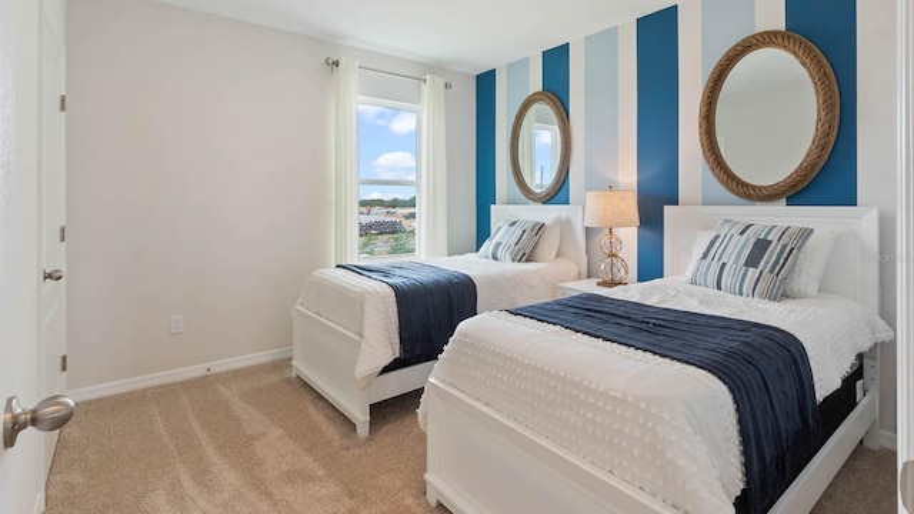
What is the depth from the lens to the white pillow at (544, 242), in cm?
373.4
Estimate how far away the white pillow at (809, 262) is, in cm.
233.6
